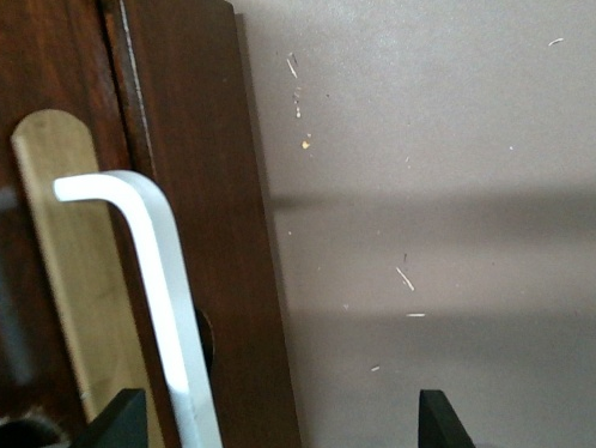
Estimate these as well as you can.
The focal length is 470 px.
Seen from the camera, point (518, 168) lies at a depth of 0.24 meters.
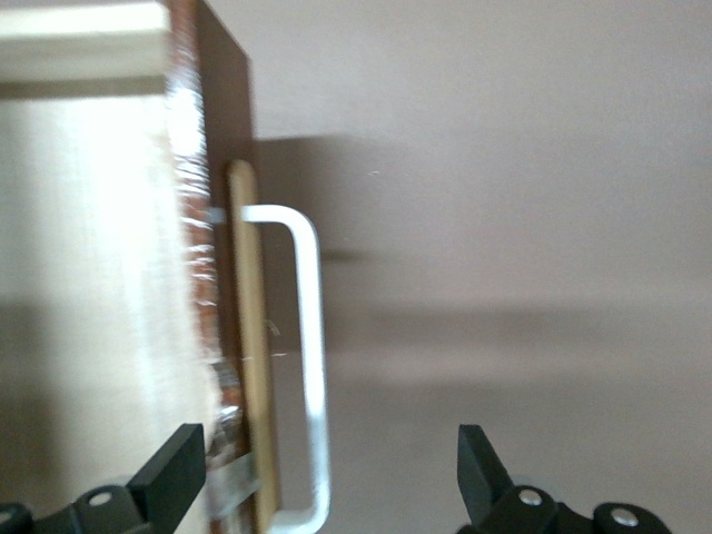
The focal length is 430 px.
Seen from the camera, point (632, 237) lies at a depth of 0.32 meters.
